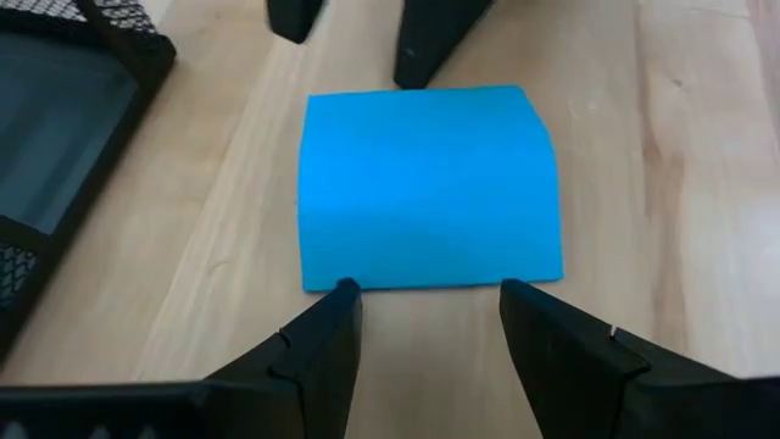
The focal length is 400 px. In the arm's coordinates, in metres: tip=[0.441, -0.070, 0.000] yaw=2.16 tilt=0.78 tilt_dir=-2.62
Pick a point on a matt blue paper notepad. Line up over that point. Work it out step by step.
Matt blue paper notepad: at (429, 214)
Going straight down, the gripper lands at: (427, 297)
Offset right in the image: about -0.001 m
Offset up in the image: about 0.021 m
Image right, in the arm's axes = (cos(yaw), sin(yaw)) = (cos(2.16), sin(2.16)) = (-0.556, 0.831)
Image up, in the arm's axes = (-sin(yaw), cos(yaw)) = (-0.831, -0.556)
Move = offset right * image right + offset up * image up = -0.001 * (-0.556, 0.831) + 0.021 * (-0.831, -0.556) = (-0.017, -0.013) m
New position = tip + move = (0.441, -0.070) + (-0.017, -0.013) = (0.424, -0.083) m
Distance to move = sqrt((-0.017)^2 + (-0.013)^2) = 0.021 m
Lined up to begin with (within 0.02 m)? 0.021 >= 0.02, so no
